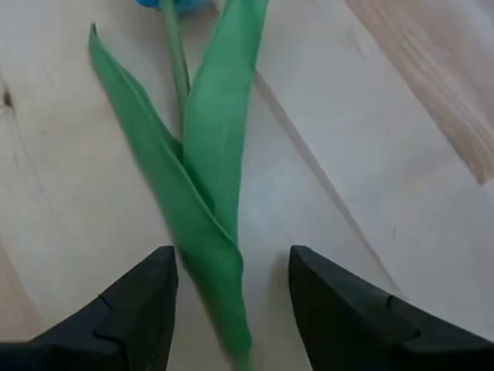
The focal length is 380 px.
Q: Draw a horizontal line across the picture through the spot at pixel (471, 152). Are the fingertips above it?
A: No.
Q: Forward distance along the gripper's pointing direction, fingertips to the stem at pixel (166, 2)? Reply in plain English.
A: Counting only the direction the gripper points, the stem at pixel (166, 2) is ahead of the jaw tips by 3 centimeters.
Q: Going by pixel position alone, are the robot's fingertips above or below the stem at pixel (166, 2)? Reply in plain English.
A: In the 2D image, the robot's fingertips are below the stem at pixel (166, 2).
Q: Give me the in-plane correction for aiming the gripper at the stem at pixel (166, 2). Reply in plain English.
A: The lateral and vertical move bringing the gripper in line with the stem at pixel (166, 2) is 2 centimeters to the left and 7 centimeters up.
